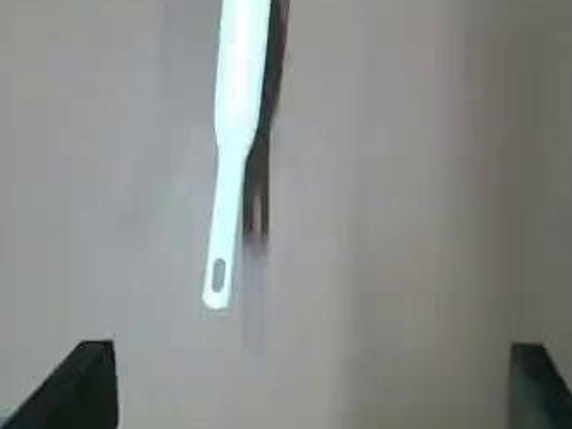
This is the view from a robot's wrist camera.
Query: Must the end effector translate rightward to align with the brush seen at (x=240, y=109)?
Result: No.
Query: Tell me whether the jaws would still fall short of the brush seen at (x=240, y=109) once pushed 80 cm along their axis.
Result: No.
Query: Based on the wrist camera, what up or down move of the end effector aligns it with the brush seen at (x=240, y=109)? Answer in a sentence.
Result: Moving 2 cm up aligns it.
